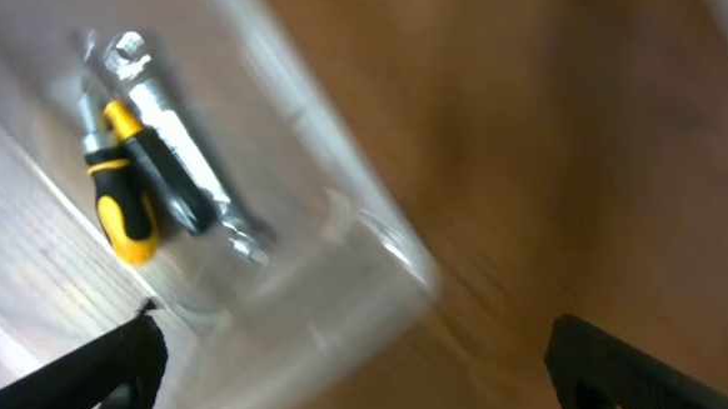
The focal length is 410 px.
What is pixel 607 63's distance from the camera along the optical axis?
31.2 centimetres

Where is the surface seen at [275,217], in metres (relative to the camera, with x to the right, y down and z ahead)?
(-0.064, 0.009, 0.291)

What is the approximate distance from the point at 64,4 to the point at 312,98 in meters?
0.162

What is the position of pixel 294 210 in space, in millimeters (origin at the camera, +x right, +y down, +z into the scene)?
(-50, 4, 293)

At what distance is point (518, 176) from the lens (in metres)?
0.318

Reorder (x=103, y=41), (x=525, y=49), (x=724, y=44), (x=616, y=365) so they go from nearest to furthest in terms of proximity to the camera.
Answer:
(x=616, y=365) < (x=103, y=41) < (x=525, y=49) < (x=724, y=44)

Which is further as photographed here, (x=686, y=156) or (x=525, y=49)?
(x=686, y=156)

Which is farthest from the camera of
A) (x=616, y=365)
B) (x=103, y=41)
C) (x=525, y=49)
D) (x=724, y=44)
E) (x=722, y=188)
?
(x=722, y=188)

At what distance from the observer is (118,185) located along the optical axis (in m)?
0.246

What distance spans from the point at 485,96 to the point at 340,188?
0.415 ft

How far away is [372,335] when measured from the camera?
0.324 meters

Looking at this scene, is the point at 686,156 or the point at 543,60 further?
the point at 686,156

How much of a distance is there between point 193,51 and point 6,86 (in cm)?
11.7

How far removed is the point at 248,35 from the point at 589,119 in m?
0.262

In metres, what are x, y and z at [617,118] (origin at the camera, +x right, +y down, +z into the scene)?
(0.199, -0.068, 0.322)

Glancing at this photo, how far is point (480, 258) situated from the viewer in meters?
0.326

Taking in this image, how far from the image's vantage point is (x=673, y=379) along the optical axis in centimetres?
6.8

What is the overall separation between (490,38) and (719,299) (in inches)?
12.64

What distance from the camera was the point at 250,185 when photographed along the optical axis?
0.284 meters

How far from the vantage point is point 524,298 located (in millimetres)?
341

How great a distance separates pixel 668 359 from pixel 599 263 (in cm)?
12.8

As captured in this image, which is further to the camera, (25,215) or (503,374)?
(503,374)

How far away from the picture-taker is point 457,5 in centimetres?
28.4
